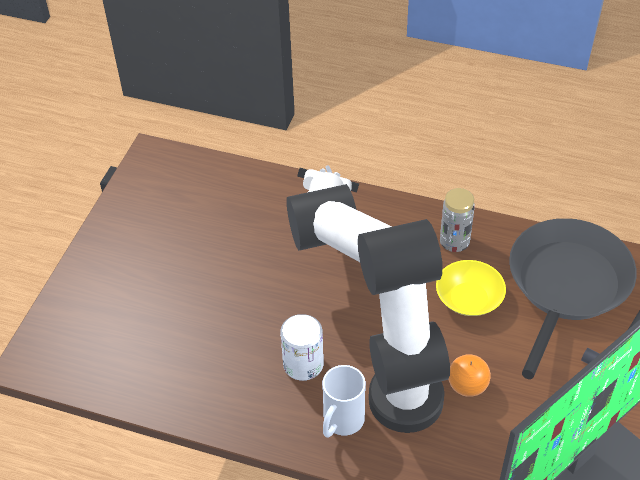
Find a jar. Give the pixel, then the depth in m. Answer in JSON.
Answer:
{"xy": [457, 220], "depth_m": 2.033}

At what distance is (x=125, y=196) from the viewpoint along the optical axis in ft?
7.31

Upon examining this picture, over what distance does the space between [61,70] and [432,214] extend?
205.8 cm

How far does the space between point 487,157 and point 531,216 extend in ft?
0.92

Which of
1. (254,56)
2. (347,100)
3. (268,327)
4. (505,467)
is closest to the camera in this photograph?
(505,467)

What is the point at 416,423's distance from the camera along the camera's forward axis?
182.8 centimetres

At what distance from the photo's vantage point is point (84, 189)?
341.0cm

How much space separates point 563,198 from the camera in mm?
3340

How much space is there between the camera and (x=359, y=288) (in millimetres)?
2059

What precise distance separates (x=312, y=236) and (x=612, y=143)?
6.269ft

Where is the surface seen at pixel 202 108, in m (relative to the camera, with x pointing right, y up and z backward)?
(-0.400, 0.448, -3.610)

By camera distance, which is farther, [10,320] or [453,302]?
[10,320]

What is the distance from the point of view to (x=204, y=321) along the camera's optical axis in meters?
2.02

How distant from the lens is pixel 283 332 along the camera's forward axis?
1.86m

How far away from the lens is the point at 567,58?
3710 mm

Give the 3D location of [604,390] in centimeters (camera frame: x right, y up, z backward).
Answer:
(41.7, -22.0, -155.3)

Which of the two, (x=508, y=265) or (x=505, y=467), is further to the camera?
(x=508, y=265)

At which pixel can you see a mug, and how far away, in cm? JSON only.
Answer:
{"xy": [343, 411], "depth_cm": 179.0}

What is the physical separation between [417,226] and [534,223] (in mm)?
561
